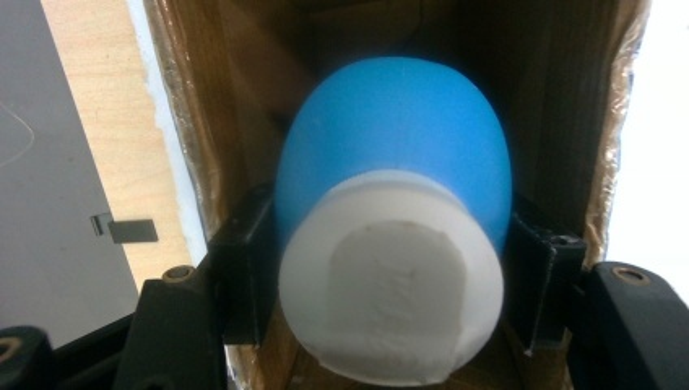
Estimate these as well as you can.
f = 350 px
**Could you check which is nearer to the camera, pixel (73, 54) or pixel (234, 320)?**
Pixel (234, 320).

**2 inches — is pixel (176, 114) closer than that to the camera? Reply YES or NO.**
NO.

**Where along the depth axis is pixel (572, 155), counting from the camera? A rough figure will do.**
3 inches.

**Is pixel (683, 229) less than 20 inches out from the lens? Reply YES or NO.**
YES.

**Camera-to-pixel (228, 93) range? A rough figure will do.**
4 inches.

